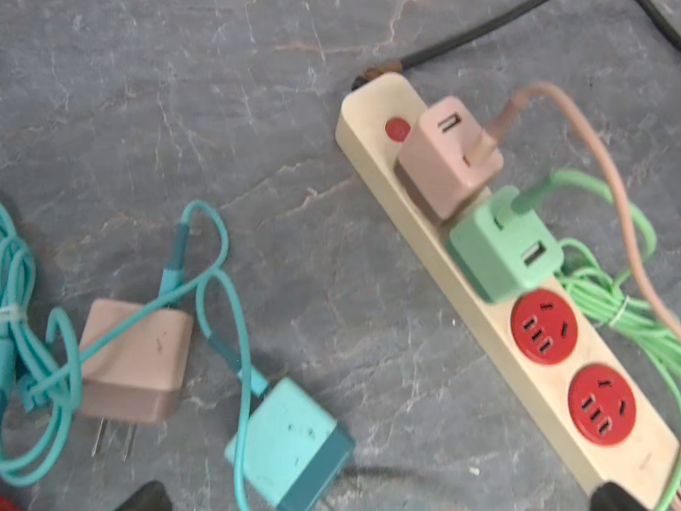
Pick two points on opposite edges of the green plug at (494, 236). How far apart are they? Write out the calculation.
Physical size ≈ 4.0 cm
Edge pixels: (473, 208), (533, 288)
Apparent size = √((533 − 473)² + (288 − 208)²) = 100 px
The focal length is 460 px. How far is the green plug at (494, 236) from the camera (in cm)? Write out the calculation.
Depth = focal length × physical size / apparent size = 460 × 4.0 / 100 = 18.4 cm
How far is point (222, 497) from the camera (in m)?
0.214
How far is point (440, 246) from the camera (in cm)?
23.9
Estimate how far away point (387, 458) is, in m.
0.232
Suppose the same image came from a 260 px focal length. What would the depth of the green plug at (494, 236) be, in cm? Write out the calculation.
Depth = focal length × physical size / apparent size = 260 × 4.0 / 100 = 10.4 cm
